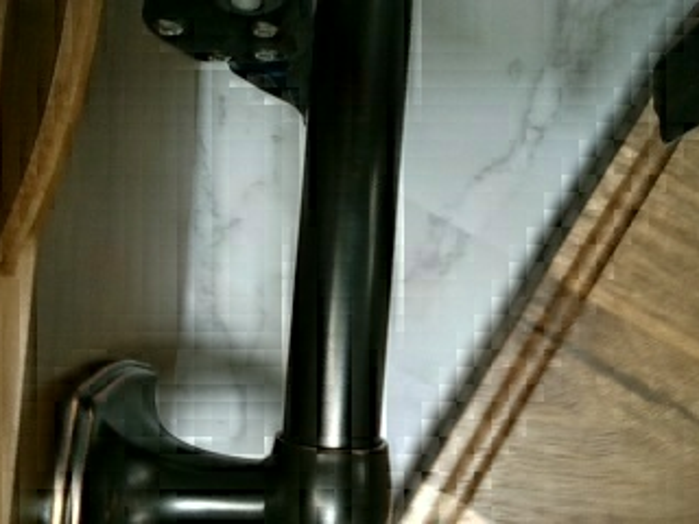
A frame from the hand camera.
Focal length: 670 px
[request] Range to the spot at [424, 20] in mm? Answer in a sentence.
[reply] In this image, the depth of the spot at [424, 20] is roughly 224mm.
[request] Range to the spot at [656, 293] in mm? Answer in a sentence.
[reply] In this image, the depth of the spot at [656, 293] is roughly 206mm.
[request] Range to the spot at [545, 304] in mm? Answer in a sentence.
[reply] In this image, the depth of the spot at [545, 304] is roughly 206mm.
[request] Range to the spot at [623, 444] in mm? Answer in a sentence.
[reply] In this image, the depth of the spot at [623, 444] is roughly 204mm.
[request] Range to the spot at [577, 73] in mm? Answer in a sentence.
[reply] In this image, the depth of the spot at [577, 73] is roughly 222mm.
